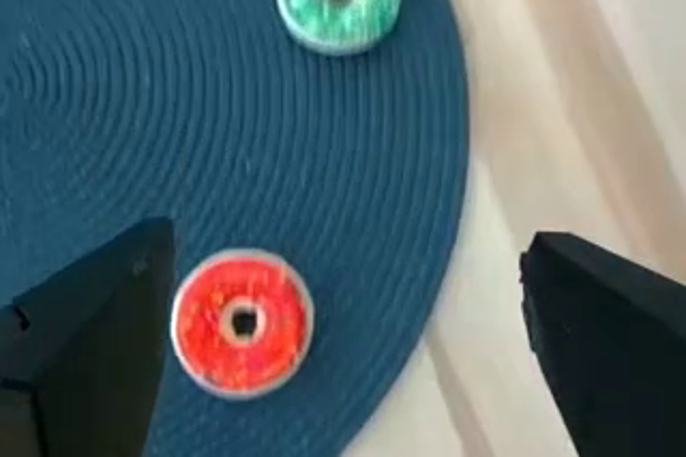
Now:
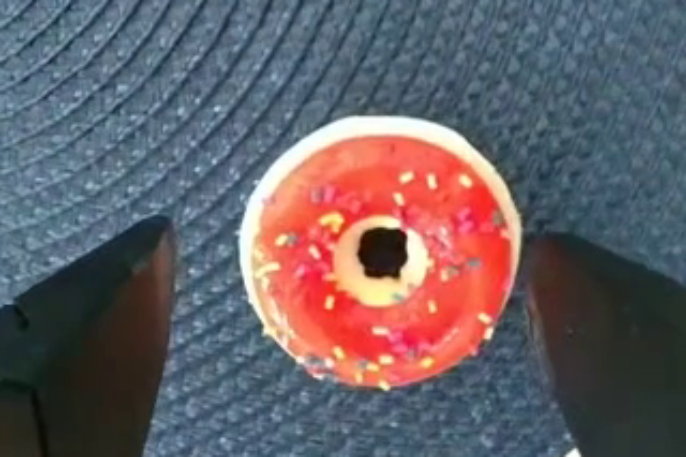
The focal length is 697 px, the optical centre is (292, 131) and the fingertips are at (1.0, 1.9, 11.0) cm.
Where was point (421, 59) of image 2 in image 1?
[265, 228]
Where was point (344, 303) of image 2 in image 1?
[223, 344]
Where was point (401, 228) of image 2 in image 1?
[253, 307]
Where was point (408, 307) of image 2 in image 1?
[256, 348]
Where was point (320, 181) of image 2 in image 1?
[212, 279]
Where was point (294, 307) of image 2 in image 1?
[197, 345]
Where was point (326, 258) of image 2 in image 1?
[215, 319]
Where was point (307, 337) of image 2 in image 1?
[204, 362]
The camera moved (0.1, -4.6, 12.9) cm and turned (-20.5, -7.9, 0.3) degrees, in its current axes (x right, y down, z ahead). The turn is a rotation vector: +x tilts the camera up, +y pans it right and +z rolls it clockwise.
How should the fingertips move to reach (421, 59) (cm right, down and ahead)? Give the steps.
In image 1: (265, 228)
Lens distortion: small
Corrected for the turn = (265, 228) rotated by (20.5, 7.9, -0.3) degrees = (363, -25)
Shift in y = -25 - 59 = -84 px
Pixels from centre = -25 - 131 = -156 px
Depth = (focal length · move down - pixels from centre · move ahead) / shift = (697 · (-4.6) - (-156) · 12.9) / (-84) = (-3206.2 - (-2012.4)) / (-84) = -1193.8 / (-84) = 14.2 cm
Right of the camera = (x - centre x) · depth / focal length = (421 - 292) · 14.2 / 697 = 2.6 cm
Down from the camera = (y - centre y) · depth / focal length = (59 - 131) · 14.2 / 697 = -1.5 cm
From the fingertips = (right, down, depth) - fingertips = (2.6, -1.5, 14.2) - (1.0, 1.9, 11.0) = (1.6, -3.4, 3.2) cm
Would closing now pinch that exact spot? no
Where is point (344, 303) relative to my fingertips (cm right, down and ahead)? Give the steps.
In image 1: (223, 344)
Lens distortion: small
Corrected for the turn = (223, 344) rotated by (20.5, 7.9, -0.3) degrees = (322, 88)
Shift in y = 88 - 303 = -215 px
Pixels from centre = 88 - 131 = -43 px
Depth = (focal length · move down - pixels from centre · move ahead) / shift = (697 · (-4.6) - (-43) · 12.9) / (-215) = (-3206.2 - (-554.7)) / (-215) = -2651.5 / (-215) = 12.3 cm
Right of the camera = (x - centre x) · depth / focal length = (344 - 292) · 12.3 / 697 = 0.9 cm
Down from the camera = (y - centre y) · depth / focal length = (303 - 131) · 12.3 / 697 = 3.0 cm
From the fingertips = (right, down, depth) - fingertips = (0.9, 3.0, 12.3) - (1.0, 1.9, 11.0) = (-0.1, 1.1, 1.3) cm
Would closing now pinch that exact spot? maybe
